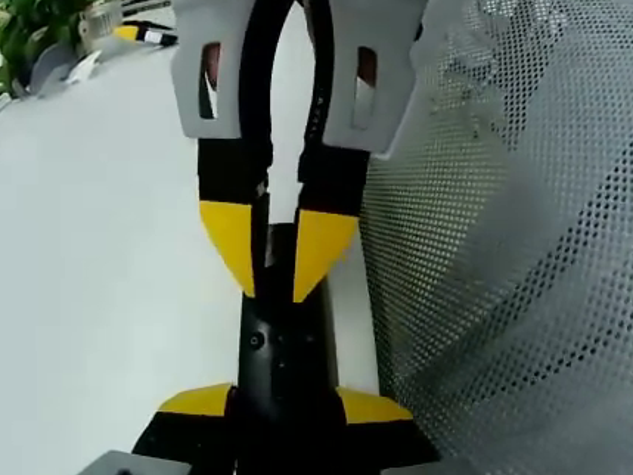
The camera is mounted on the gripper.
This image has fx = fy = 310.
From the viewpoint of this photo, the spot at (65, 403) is 98 millimeters away.
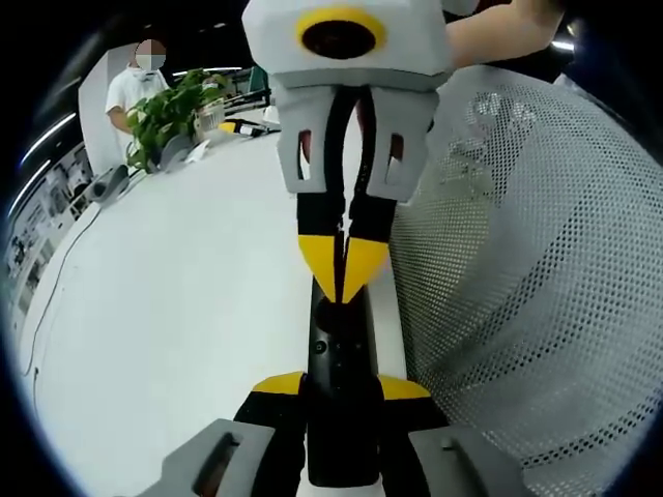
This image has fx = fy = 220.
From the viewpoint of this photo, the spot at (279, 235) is 209 millimeters away.
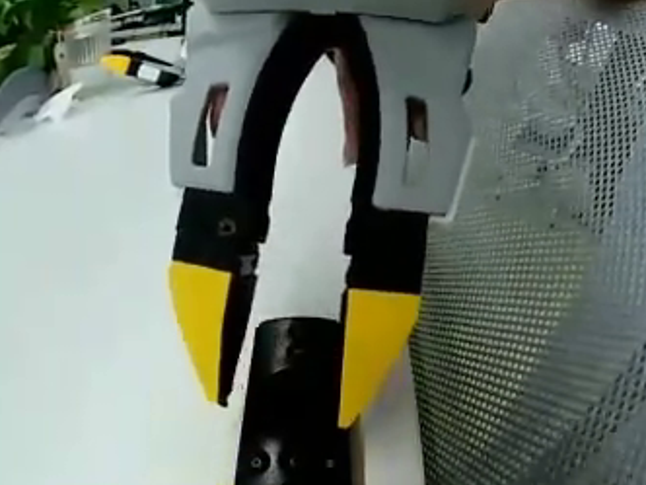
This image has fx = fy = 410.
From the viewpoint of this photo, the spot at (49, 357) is 153 millimeters away.
